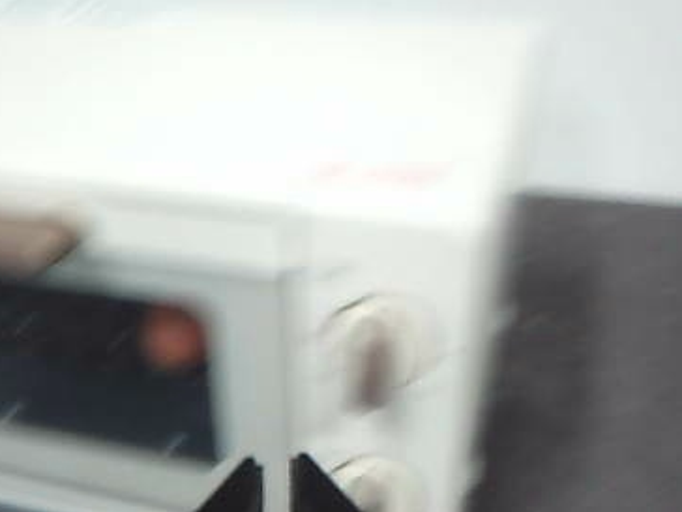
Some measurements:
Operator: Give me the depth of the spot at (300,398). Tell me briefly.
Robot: 32.3 cm.
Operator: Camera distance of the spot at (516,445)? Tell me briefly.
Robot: Approximately 47.2 cm.
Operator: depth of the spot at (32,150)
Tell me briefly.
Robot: The camera is 32.1 cm from the spot at (32,150).
